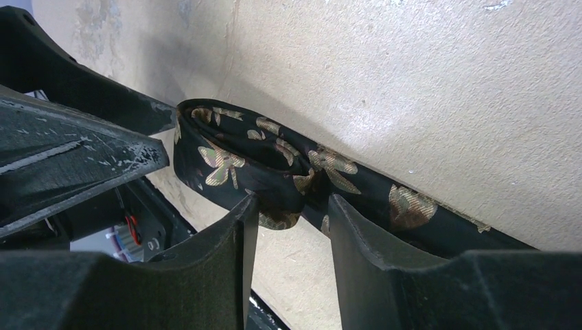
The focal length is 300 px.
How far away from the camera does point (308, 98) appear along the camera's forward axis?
161 mm

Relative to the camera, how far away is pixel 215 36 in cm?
19.3

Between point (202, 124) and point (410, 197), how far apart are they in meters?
0.113

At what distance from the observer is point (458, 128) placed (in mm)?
120

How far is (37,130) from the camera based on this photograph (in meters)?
0.120

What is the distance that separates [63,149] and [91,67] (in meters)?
0.265

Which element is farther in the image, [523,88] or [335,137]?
[335,137]

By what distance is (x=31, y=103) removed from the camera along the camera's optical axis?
116 millimetres

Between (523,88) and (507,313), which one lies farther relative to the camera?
(523,88)

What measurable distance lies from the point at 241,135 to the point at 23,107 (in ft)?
0.296

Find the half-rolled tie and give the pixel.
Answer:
(226,155)

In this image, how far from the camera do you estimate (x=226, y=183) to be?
0.487 feet

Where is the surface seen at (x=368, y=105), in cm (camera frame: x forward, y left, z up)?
(14.2, -3.4, 3.1)

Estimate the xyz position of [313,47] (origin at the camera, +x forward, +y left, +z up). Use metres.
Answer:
(0.151, -0.009, 0.062)

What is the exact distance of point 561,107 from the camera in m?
0.099

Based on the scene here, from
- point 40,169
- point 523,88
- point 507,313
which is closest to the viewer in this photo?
point 507,313

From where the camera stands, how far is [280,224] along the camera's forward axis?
0.151 metres
